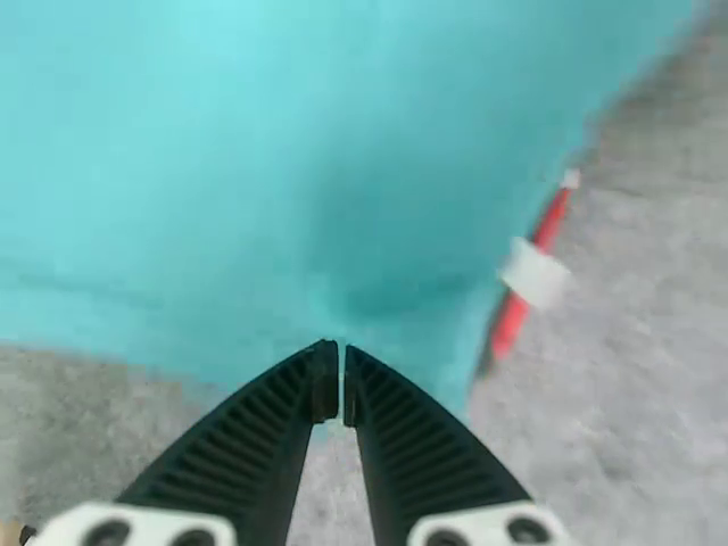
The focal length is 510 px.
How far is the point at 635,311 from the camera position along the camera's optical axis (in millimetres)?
197

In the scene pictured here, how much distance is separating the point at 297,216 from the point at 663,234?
0.129 metres

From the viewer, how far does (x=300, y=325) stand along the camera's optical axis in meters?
0.178

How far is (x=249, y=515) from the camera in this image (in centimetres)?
7.9

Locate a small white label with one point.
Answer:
(534, 273)

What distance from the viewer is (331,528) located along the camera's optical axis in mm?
244

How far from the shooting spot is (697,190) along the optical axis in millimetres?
176

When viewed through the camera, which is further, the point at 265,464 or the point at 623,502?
the point at 623,502

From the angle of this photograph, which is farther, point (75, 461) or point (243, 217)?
point (75, 461)

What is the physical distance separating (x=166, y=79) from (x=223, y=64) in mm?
17

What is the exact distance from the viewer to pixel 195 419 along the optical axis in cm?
21.6

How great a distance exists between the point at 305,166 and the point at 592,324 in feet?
0.411

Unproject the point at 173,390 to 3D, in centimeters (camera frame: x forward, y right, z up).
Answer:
(21.0, -8.2, -4.8)

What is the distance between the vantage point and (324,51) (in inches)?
6.02

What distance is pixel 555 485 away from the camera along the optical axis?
0.768 feet

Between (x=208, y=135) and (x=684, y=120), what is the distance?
0.150 m

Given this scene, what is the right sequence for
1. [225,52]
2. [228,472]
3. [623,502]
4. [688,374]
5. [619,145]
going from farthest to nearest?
[623,502], [688,374], [619,145], [225,52], [228,472]

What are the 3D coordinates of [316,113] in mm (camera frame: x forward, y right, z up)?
(153, -17, 48)
